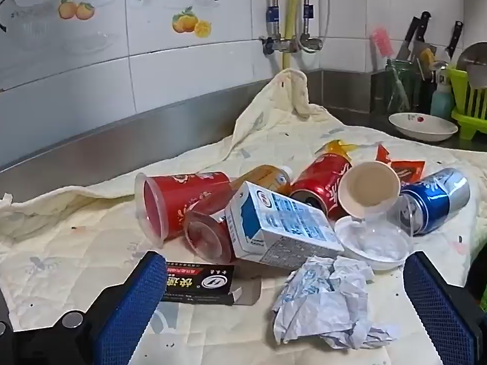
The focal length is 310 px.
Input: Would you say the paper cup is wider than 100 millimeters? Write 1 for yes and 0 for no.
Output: 0
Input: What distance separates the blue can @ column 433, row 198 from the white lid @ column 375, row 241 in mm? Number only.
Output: 87
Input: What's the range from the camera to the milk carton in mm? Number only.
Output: 272
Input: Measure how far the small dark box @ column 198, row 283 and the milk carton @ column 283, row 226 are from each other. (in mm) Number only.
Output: 100
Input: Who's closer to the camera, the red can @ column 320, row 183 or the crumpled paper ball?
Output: crumpled paper ball
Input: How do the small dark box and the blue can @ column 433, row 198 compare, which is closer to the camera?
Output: small dark box
